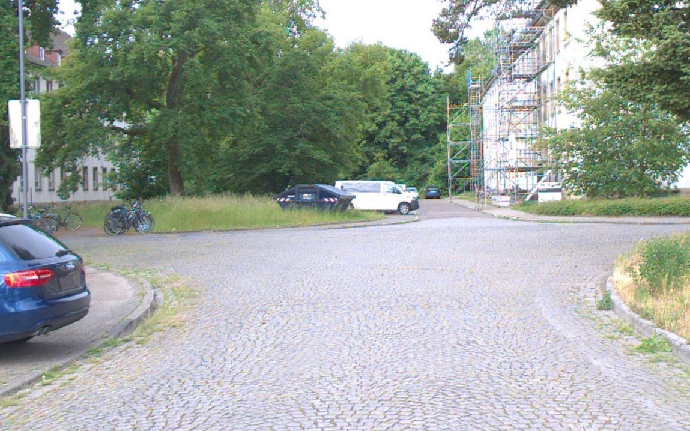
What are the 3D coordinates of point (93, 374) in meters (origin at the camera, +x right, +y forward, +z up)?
(-2.38, 9.48, -1.45)

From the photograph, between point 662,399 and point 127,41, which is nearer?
point 662,399

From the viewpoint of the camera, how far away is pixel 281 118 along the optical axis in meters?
77.9

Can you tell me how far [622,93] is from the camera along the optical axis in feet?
57.7

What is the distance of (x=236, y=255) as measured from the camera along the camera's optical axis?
25.3m

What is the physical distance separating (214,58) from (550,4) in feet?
153

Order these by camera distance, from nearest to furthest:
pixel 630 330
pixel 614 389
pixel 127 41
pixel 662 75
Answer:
1. pixel 614 389
2. pixel 630 330
3. pixel 662 75
4. pixel 127 41

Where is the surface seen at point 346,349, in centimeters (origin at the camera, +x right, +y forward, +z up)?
(2, 995, -131)

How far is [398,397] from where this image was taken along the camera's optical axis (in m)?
7.35

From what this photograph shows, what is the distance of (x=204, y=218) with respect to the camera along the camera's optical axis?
4065 centimetres

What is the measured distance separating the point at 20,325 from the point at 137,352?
1509 mm

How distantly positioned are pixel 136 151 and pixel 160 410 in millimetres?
58329

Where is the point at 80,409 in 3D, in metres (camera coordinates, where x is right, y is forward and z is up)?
(-2.01, 7.59, -1.41)

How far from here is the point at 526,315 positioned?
11.9 meters

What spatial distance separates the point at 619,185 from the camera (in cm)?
4448

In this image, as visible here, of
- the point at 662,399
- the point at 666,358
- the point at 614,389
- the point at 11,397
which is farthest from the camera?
the point at 666,358

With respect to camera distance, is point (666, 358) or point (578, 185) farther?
point (578, 185)

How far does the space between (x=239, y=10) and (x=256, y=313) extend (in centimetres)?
4845

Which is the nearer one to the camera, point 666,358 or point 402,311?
point 666,358

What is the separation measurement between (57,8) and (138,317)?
22973mm

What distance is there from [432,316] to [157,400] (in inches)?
197

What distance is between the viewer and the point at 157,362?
9.80 m

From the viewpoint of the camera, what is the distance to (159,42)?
185 ft
